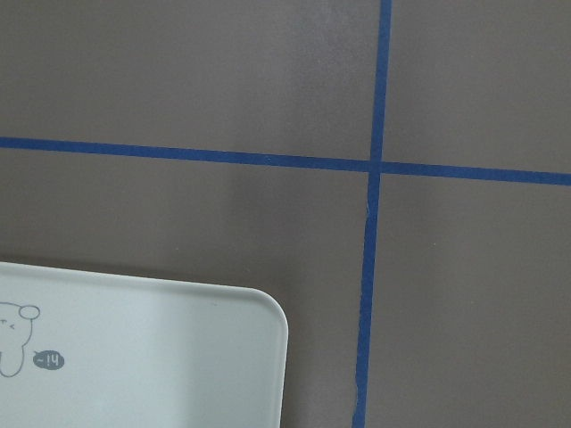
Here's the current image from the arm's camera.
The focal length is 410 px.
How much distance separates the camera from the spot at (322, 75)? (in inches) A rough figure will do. 15
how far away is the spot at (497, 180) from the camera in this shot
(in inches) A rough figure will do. 14
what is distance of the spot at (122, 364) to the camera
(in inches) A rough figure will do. 14
